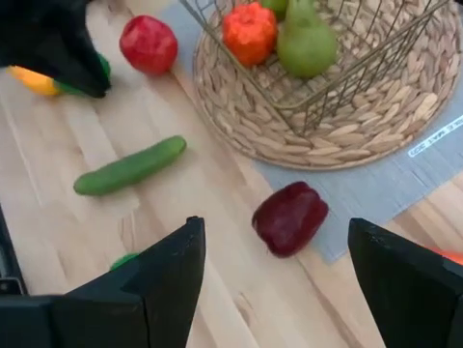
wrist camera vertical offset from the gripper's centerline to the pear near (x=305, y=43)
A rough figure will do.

3 inches up

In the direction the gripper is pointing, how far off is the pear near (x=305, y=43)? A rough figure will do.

12 inches

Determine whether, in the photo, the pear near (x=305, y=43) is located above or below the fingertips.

above

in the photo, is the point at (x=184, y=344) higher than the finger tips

no

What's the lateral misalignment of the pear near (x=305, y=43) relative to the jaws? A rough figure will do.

2 inches right

